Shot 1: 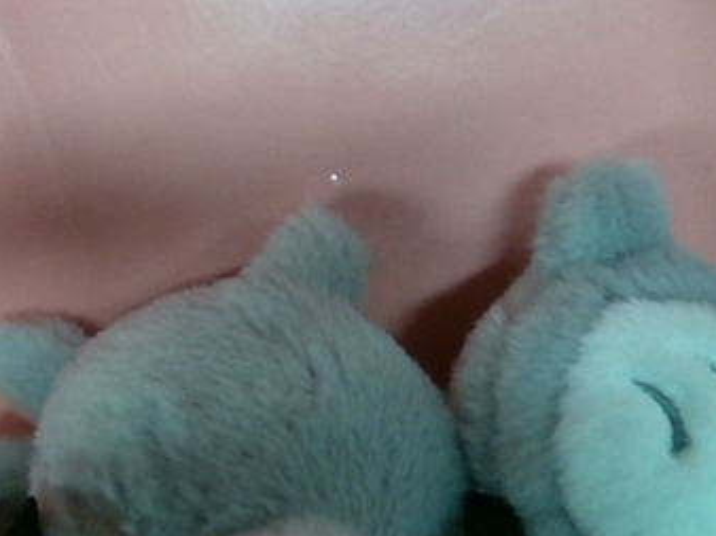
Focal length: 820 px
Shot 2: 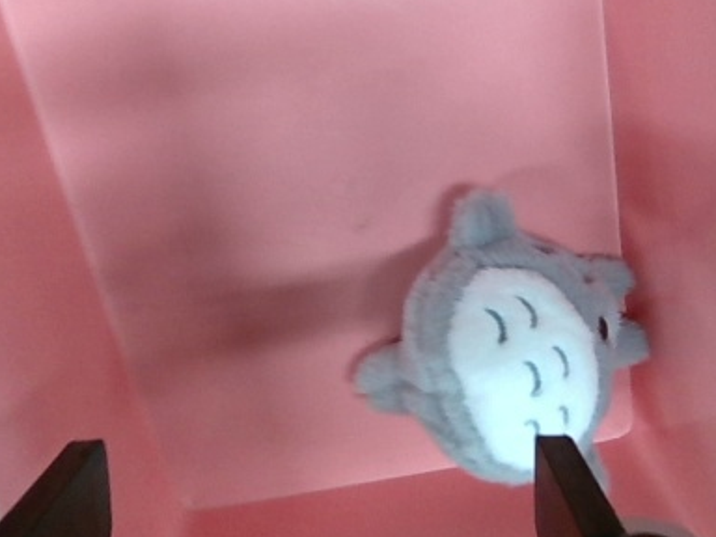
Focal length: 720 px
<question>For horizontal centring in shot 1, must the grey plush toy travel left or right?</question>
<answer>right</answer>
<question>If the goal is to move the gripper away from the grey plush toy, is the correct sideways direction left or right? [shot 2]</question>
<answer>left</answer>
